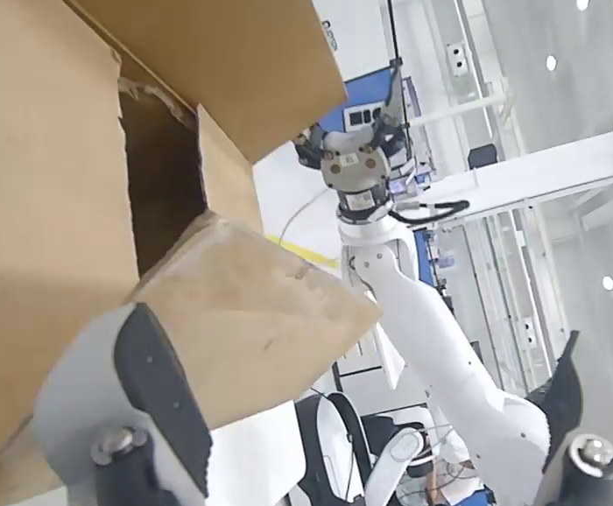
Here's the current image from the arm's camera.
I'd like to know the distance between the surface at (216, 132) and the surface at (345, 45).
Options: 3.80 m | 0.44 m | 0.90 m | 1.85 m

3.80 m

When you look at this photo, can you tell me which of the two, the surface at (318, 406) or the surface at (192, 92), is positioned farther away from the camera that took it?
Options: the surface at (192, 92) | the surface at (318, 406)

the surface at (318, 406)

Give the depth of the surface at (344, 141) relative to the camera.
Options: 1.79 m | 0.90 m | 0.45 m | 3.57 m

0.45 m

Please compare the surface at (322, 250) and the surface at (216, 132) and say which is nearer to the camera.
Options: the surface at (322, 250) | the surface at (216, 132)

the surface at (216, 132)

